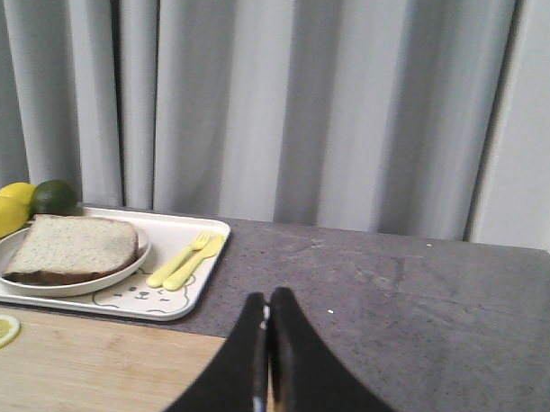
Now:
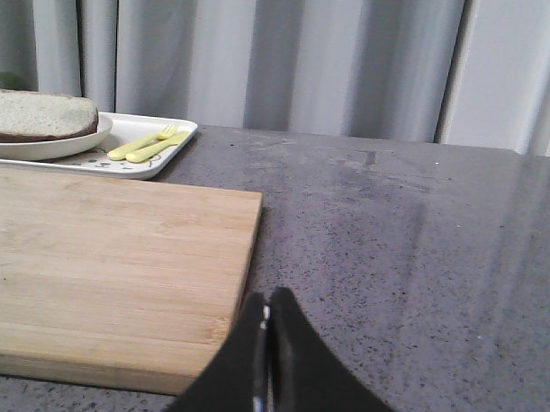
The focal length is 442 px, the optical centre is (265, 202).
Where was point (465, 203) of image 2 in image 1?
[494, 348]
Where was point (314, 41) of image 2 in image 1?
[344, 142]
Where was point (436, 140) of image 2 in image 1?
[466, 236]
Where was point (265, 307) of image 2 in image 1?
on the gripper
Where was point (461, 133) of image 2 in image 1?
[492, 230]
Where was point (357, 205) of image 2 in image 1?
[385, 353]
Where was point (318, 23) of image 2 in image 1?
[347, 127]
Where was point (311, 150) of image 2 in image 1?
[339, 259]
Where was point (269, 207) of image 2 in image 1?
hidden
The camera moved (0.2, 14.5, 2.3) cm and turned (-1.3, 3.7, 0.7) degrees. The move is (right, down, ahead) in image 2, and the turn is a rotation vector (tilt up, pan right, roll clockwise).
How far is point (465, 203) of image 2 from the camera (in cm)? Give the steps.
Same point in image 1: (494, 348)
Lens distortion: small
Without the rotation = (494, 348) rotated by (1.3, -3.7, -0.7) degrees = (459, 330)
Disparity in y = 330 - 203 = 127 px
Pixels from centre = 330 - 202 = 128 px
Depth = (focal length × move down - pixels from centre × move ahead) / disparity = (442 × 14.5 - 128 × 2.3) / 127 = (6409 - 294.4) / 127 = 6114.6 / 127 = 48.1 cm
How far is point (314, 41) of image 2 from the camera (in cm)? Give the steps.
Same point in image 1: (344, 142)
Lens distortion: small
Without the rotation = (344, 142) rotated by (1.3, -3.7, -0.7) degrees = (314, 132)
Disparity in y = 132 - 41 = 91 px
Pixels from centre = 132 - 202 = -70 px
Depth = (focal length × move down - pixels from centre × move ahead) / disparity = (442 × 14.5 - (-70) × 2.3) / 91 = (6409 - (-161)) / 91 = 6570 / 91 = 72.2 cm
